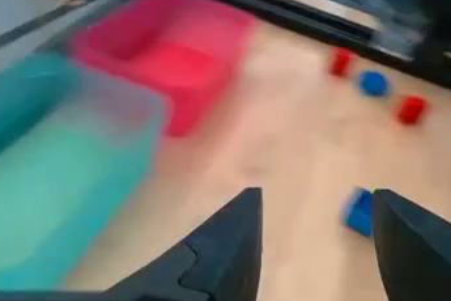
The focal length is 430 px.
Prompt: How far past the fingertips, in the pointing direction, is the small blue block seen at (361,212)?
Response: ~0.229 meters.

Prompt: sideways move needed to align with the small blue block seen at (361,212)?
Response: Right by 0.060 meters.

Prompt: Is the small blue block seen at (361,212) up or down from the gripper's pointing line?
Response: Down.

